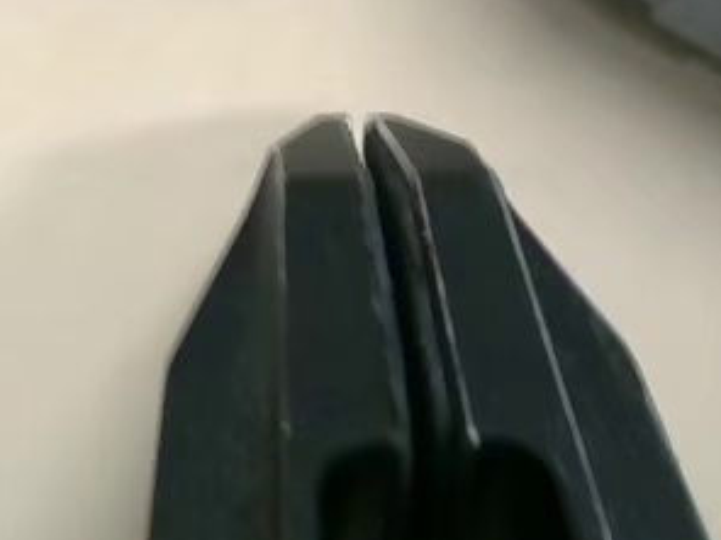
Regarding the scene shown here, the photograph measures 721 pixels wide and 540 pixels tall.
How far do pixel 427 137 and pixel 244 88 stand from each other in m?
0.026

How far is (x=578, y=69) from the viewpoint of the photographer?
117mm

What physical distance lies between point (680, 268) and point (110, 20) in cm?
7.2

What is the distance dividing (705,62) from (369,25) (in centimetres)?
4.4

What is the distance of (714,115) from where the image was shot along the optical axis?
0.119 metres

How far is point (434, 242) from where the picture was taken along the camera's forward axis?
2.74 inches

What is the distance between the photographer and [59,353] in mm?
96

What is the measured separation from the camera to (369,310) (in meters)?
0.064

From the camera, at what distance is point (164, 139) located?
0.345ft

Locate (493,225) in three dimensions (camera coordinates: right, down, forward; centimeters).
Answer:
(1.0, -0.4, 7.2)

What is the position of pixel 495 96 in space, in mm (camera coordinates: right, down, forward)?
(16, -21, 114)

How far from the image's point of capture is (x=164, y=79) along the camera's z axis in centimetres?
10.7

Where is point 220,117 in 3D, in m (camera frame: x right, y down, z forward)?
(-0.016, -0.017, 0.107)

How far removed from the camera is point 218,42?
109 mm

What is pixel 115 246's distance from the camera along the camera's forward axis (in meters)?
0.101

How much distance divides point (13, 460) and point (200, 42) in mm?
50

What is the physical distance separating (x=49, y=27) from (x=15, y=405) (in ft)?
0.142
